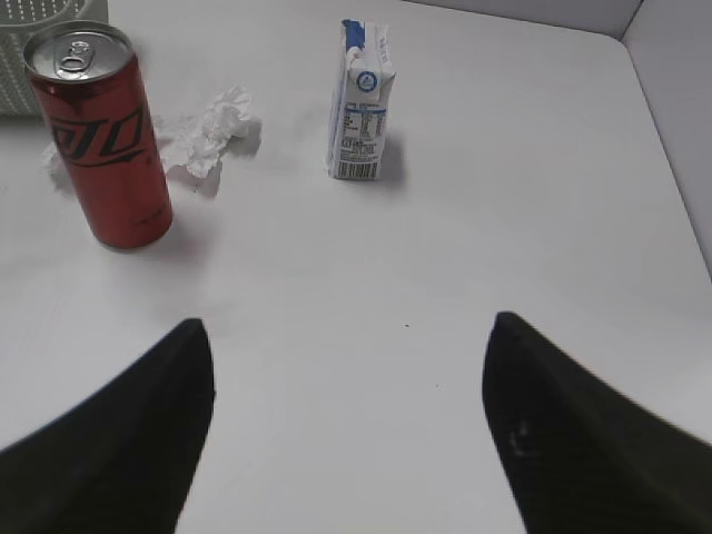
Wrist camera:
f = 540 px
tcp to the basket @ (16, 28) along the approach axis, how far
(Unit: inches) 11.8 inches
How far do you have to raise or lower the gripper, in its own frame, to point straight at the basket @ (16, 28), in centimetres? 5.4 centimetres up
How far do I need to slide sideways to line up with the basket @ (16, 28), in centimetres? 21.9 centimetres to the left
